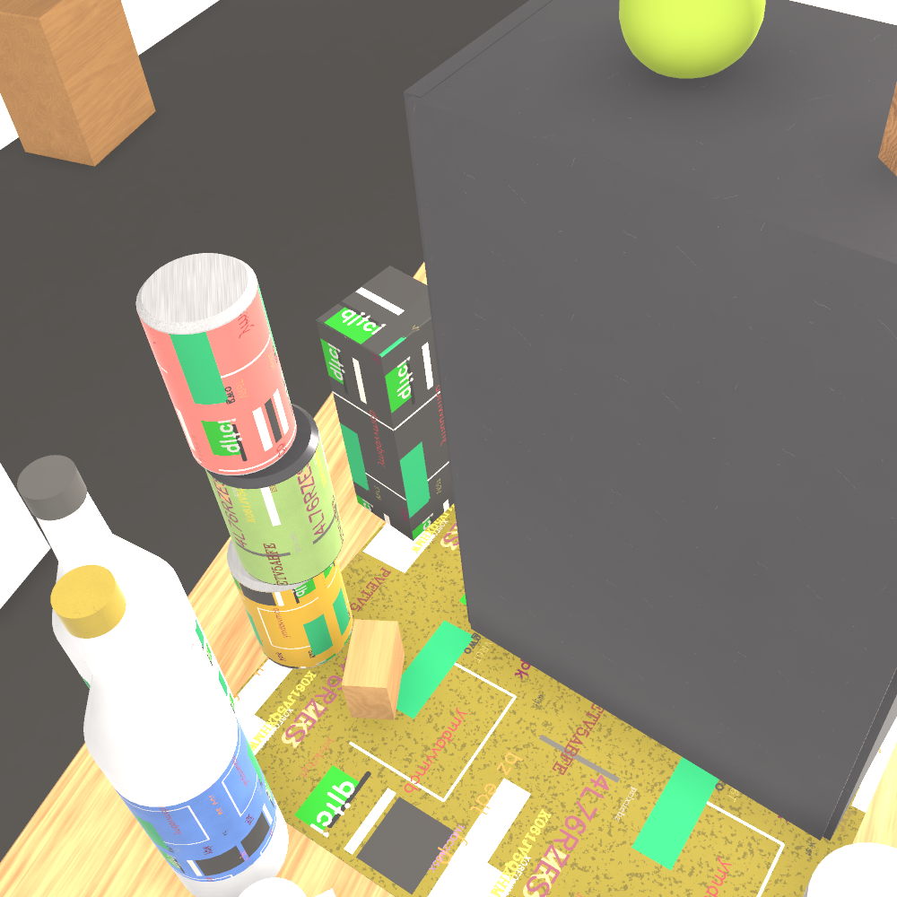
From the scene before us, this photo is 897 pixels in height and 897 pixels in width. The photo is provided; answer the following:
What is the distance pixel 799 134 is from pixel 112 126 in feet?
9.382

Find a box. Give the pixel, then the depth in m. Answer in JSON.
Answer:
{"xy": [389, 400], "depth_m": 0.759}

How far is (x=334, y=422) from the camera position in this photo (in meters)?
0.980

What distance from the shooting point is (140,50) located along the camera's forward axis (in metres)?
3.378

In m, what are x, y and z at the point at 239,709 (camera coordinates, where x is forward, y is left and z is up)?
(0.761, 0.149, -0.186)

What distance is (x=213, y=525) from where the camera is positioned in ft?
6.789

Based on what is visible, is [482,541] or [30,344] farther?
[30,344]

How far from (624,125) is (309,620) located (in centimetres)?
43.4

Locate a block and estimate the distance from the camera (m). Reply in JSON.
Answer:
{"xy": [373, 669], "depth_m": 0.750}

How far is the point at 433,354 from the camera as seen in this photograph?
774 millimetres

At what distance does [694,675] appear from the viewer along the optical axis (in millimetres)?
658

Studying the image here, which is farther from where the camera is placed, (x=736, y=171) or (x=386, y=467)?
(x=386, y=467)

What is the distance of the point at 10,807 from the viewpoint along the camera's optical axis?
67.40 inches

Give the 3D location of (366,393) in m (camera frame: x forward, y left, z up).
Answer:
(0.775, 0.059, 0.040)

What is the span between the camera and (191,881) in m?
0.671

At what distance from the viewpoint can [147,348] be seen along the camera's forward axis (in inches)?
95.78

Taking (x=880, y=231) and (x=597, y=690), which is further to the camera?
(x=597, y=690)

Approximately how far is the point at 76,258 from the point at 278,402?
7.428 ft

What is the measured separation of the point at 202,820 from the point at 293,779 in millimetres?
148
